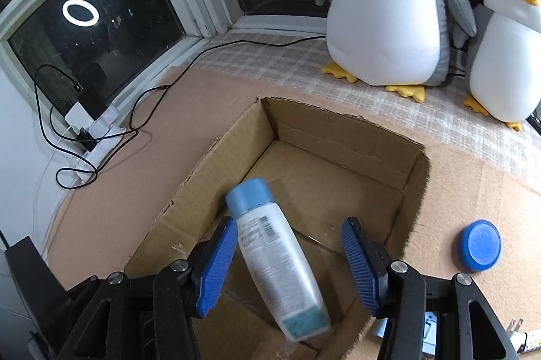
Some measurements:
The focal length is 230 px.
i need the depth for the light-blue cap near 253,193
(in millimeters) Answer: 203 mm.
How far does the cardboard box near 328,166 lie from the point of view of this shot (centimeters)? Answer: Depth: 23 cm.
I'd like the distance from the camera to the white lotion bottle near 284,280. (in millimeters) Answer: Roughly 158 mm from the viewpoint.
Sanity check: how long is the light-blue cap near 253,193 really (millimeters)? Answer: I'd guess 41 mm.
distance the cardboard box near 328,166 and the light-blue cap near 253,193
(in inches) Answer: About 3 in apart.
